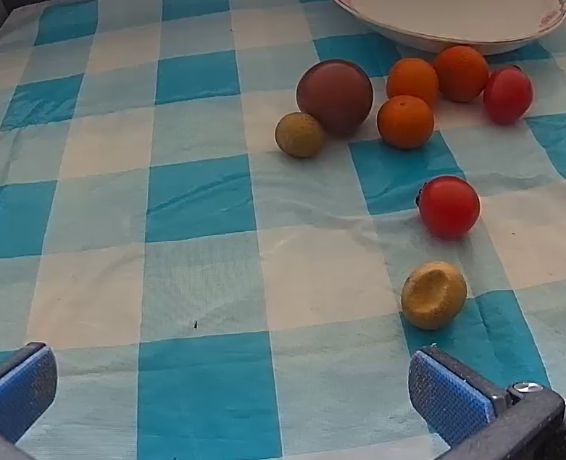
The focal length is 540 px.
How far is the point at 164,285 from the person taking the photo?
0.234 meters

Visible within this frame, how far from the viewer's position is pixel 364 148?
0.285 meters

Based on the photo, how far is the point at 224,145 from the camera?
29.3 cm

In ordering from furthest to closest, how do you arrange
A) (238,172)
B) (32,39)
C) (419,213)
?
(32,39) > (238,172) > (419,213)

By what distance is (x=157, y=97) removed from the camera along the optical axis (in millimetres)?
326

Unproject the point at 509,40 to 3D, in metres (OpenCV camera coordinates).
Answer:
(0.136, -0.110, 0.285)

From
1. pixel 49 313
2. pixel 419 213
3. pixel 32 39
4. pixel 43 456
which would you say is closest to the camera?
pixel 43 456

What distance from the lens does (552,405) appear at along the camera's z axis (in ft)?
0.283

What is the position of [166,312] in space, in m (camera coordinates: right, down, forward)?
(-0.050, 0.035, 0.225)

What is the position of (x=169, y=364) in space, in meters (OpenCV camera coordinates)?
(-0.045, 0.054, 0.208)

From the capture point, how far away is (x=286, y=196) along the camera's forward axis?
26.6 centimetres

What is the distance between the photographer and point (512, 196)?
9.95 inches

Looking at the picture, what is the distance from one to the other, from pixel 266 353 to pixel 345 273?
51 mm

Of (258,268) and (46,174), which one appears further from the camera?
(46,174)

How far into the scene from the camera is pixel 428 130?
273 millimetres

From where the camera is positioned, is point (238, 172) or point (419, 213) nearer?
point (419, 213)

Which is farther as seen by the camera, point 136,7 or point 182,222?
point 136,7

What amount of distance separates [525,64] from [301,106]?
0.164m

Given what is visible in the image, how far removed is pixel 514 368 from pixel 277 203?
13.5 centimetres

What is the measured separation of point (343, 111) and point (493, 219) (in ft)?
0.311

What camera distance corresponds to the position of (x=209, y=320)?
22.2cm

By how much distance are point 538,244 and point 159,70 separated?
25.9 cm

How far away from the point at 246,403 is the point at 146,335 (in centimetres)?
5.3
